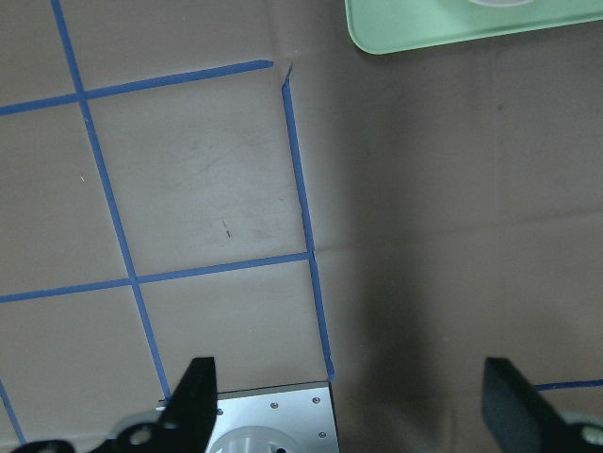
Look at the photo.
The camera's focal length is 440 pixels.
Between the surface at 93,104 and the surface at 175,397, the one closer to the camera is the surface at 175,397.
The photo places the surface at 574,315 at a depth of 588 mm.
The surface at 157,210 appears at a camera distance of 559 mm.
The range from the camera to the surface at 366,32 is 495 mm.
From the camera's viewpoint, the closer of the surface at 443,435 and the surface at 209,411 is the surface at 209,411.
From the surface at 366,32 to the surface at 157,210 it is 333 mm.
